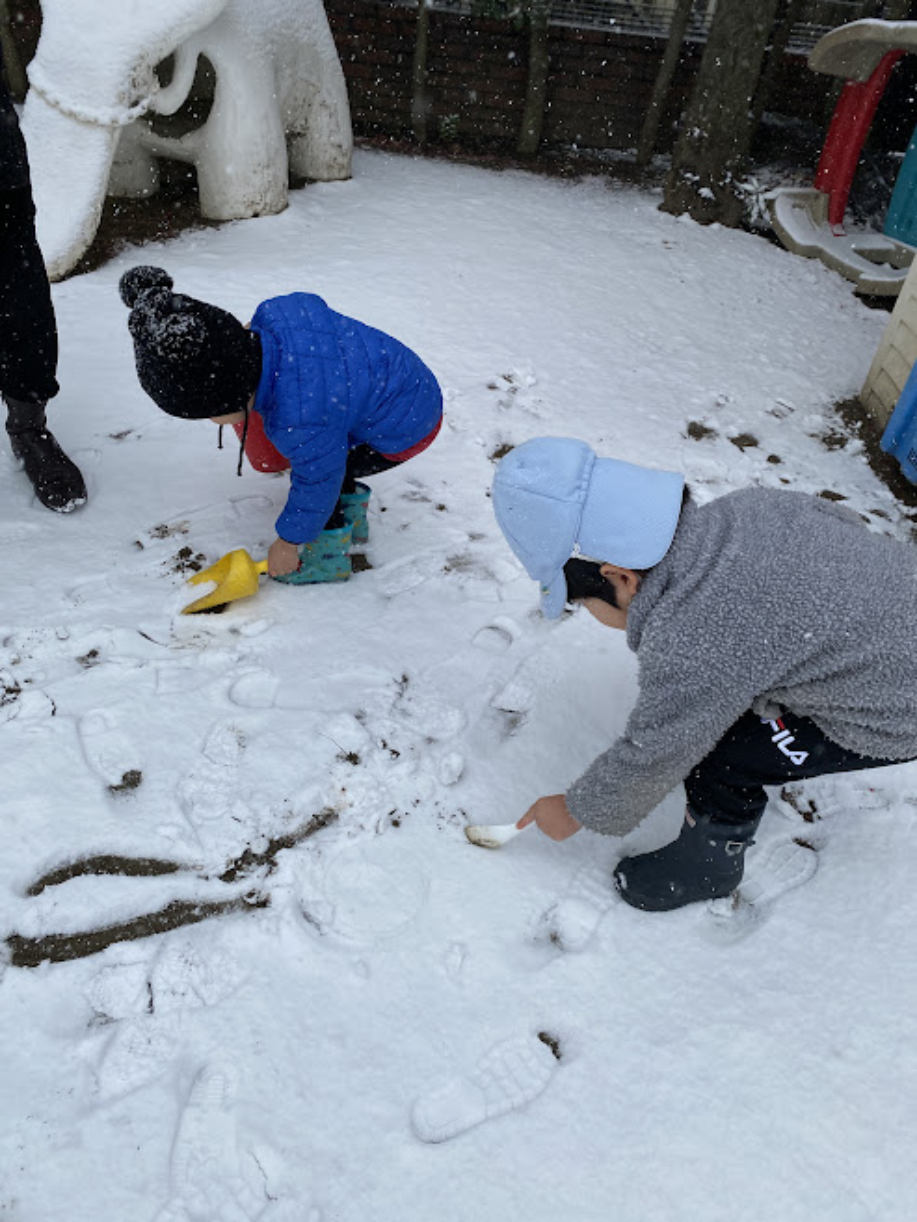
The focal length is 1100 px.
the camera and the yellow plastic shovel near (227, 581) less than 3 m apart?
Yes.
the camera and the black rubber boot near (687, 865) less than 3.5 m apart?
Yes.
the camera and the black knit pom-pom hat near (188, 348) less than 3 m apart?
Yes.
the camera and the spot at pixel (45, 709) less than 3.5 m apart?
Yes.
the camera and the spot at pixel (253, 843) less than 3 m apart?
Yes.
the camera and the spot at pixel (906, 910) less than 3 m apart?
Yes.
